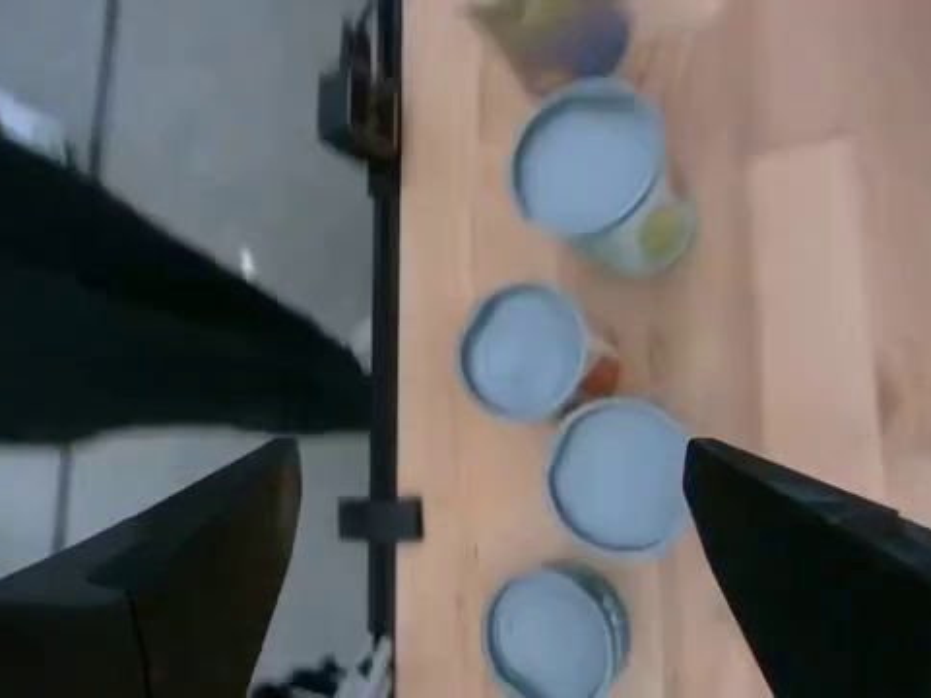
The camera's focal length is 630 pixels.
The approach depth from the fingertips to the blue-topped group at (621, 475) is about 11.6 cm.
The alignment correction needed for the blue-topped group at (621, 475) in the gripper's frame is 5.9 cm to the right and 7.4 cm down.
